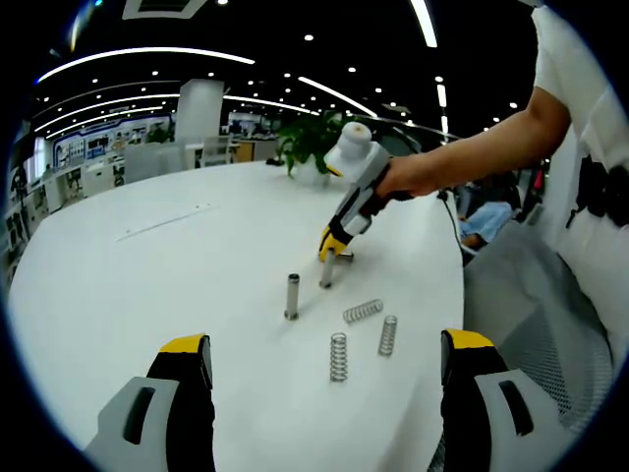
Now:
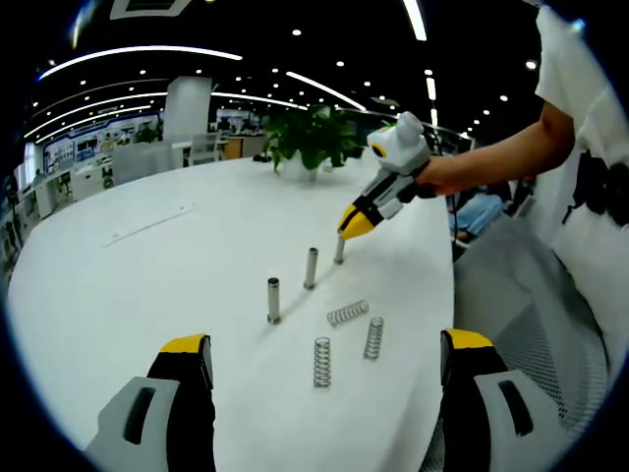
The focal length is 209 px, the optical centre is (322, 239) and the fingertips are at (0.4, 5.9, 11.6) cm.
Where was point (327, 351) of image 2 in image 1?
[344, 346]
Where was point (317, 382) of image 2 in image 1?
[334, 376]
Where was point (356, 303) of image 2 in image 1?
[371, 302]
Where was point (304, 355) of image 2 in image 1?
[319, 351]
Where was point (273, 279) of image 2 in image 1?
[294, 275]
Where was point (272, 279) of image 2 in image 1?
[293, 275]
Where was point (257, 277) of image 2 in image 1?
[270, 276]
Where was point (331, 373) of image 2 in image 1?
[348, 368]
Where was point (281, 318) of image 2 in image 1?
[298, 314]
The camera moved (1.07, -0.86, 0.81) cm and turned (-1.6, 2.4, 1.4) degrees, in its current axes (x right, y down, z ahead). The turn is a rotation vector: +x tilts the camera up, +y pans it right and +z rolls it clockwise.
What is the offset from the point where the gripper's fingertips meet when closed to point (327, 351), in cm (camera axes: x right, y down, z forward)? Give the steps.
Match in image 1: (344, 346)
Lens distortion: too large to triangulate
Estimated depth ≈ 19.7 cm
Right of the camera ≈ 0.5 cm
Down from the camera ≈ 11.8 cm
Offset = (right, down, depth) - fingertips = (0.5, 11.8, 19.7) - (0.4, 5.9, 11.6) = (0.1, 5.9, 8.1) cm
Is that point where the fingertips would close? no
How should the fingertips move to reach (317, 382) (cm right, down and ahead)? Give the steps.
Match in image 1: (334, 376)
Lens distortion: too large to triangulate
Estimated depth ≈ 16.3 cm
Right of the camera ≈ -0.4 cm
Down from the camera ≈ 13.4 cm
Offset = (right, down, depth) - fingertips = (-0.4, 13.4, 16.3) - (0.4, 5.9, 11.6) = (-0.8, 7.5, 4.7) cm
Is that point where the fingertips would close? no
